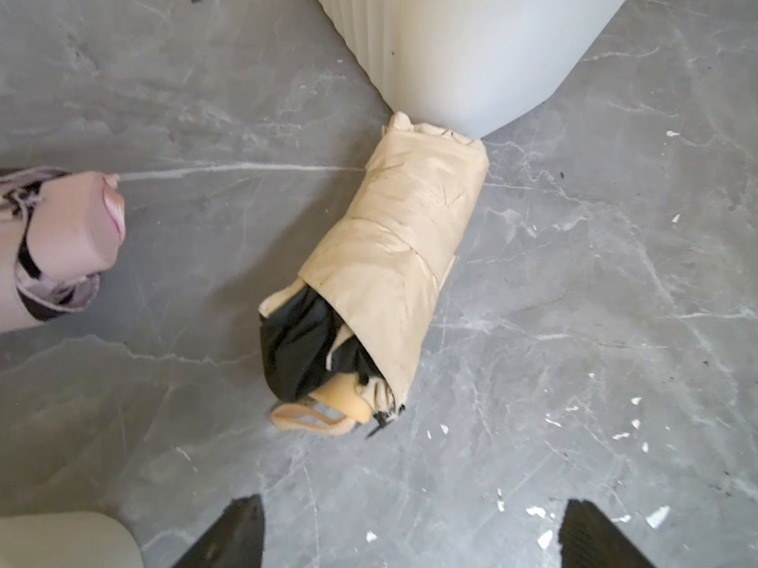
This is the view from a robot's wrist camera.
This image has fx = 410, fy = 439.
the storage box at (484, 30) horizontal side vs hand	right
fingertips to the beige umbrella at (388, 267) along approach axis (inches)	4.4
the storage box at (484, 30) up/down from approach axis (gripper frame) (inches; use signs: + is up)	4.0
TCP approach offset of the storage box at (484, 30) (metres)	0.140
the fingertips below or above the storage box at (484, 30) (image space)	below
